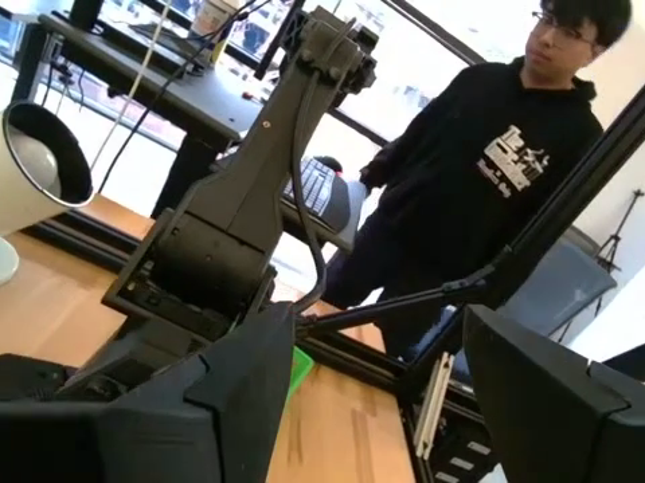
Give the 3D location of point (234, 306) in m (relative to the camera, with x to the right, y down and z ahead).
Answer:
(-0.051, 0.038, 0.257)

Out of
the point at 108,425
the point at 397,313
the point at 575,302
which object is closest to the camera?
the point at 108,425

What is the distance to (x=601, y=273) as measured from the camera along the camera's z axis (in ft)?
9.292

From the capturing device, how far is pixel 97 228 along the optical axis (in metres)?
0.614

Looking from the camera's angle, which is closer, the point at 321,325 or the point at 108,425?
the point at 108,425

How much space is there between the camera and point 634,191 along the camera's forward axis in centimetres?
314.3

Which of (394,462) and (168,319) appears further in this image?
(394,462)

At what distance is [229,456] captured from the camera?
64 millimetres

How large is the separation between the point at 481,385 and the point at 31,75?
217.4 centimetres

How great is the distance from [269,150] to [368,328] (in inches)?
22.77

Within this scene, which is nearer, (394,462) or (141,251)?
(141,251)

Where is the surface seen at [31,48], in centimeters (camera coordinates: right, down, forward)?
(-114.5, -76.0, 174.6)

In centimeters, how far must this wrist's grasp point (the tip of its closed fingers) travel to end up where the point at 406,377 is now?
62.9

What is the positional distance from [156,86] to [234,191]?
730mm

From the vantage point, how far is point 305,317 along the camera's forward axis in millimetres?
651

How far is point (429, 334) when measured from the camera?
2.280ft

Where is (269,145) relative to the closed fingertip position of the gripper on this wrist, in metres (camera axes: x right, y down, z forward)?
(-0.048, -0.083, 0.179)

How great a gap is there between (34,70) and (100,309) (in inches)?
67.05

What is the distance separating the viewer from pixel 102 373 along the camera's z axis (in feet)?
0.644

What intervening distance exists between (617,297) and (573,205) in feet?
10.438

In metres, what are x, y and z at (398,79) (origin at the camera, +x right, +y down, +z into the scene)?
(0.569, -1.207, 3.231)

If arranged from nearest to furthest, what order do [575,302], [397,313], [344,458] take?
[344,458], [397,313], [575,302]

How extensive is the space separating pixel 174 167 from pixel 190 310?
0.783 metres

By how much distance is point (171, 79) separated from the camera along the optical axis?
2.912 feet

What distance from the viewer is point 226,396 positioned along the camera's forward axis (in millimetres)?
62

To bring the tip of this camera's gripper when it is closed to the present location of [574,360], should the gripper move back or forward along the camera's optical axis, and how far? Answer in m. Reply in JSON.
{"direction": "back", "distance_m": 0.036}

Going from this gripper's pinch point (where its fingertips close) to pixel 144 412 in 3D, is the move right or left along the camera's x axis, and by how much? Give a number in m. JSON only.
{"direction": "left", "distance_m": 0.031}
